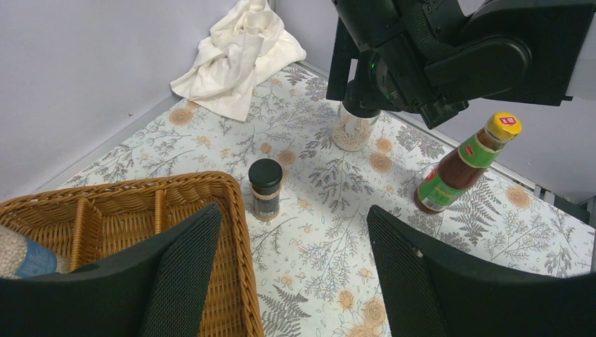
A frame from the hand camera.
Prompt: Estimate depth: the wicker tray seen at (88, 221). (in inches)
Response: 14.4 inches.

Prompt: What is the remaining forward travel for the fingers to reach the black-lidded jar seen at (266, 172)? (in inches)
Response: 5.9 inches.

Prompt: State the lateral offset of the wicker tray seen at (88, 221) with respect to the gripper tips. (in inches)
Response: Left 10.1 inches.

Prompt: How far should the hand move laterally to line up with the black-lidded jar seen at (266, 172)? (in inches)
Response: Left 1.5 inches.

